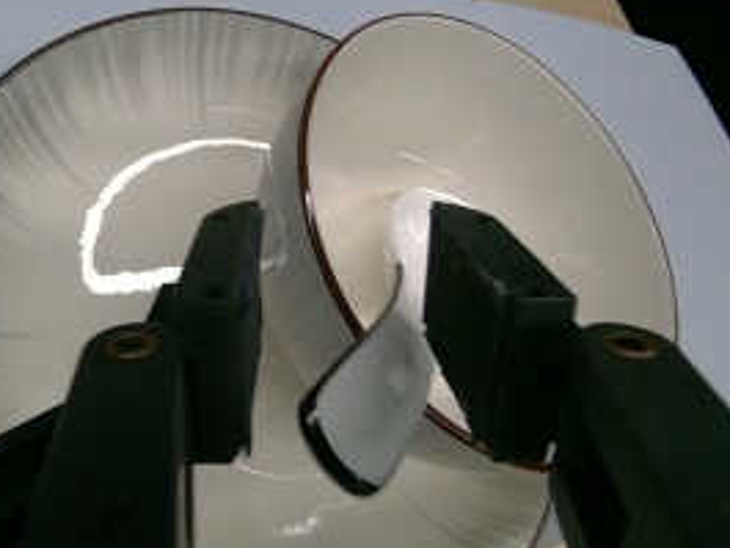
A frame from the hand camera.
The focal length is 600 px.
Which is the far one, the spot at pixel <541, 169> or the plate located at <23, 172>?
spot at pixel <541, 169>
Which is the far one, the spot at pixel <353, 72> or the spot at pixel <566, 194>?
spot at pixel <566, 194>
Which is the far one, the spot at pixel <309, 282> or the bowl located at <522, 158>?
bowl located at <522, 158>
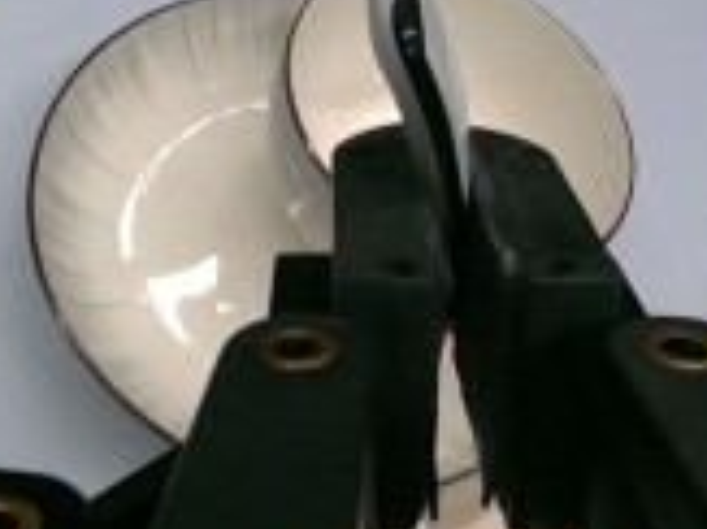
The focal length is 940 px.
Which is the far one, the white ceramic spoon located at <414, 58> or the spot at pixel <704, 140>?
spot at pixel <704, 140>
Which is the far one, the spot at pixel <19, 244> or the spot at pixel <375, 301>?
spot at pixel <19, 244>
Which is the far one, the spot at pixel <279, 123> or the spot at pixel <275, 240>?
spot at pixel <275, 240>
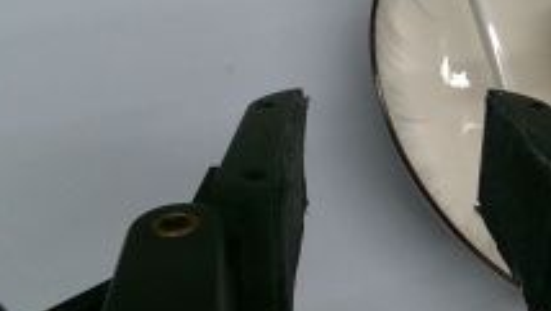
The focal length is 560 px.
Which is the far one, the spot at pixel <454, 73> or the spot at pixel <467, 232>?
spot at pixel <454, 73>
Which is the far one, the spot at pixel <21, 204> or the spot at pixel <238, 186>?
spot at pixel <21, 204>
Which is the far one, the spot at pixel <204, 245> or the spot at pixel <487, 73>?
spot at pixel <487, 73>
